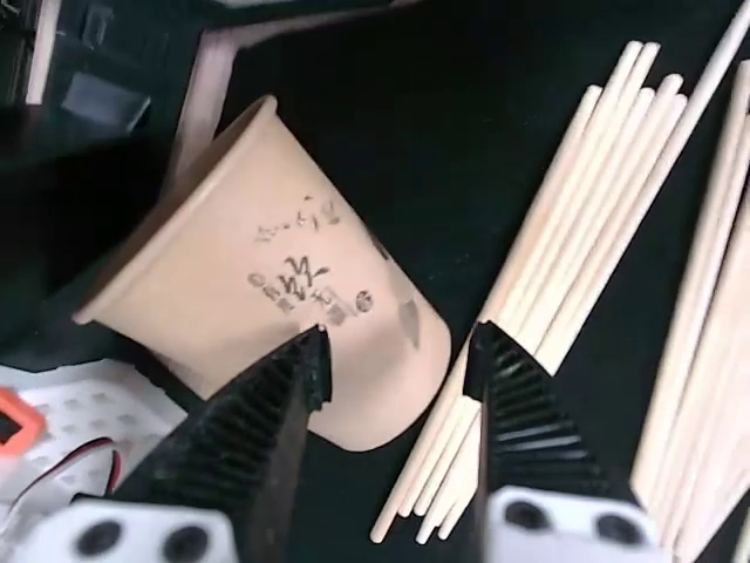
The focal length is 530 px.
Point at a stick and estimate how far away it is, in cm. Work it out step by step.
Pixel: (722, 198)
Edge pixels: (684, 276), (714, 284)
Apparent size = √((714 - 684)² + (284 - 276)²) = 31 px
Real size ≈ 1.2 cm
Depth = focal length · real size / apparent size = 530 · 1.2 / 31 = 20.5 cm
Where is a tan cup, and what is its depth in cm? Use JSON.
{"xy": [253, 246], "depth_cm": 12.3}
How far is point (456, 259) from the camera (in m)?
0.190
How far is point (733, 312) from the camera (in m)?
0.206
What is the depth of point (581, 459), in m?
0.089
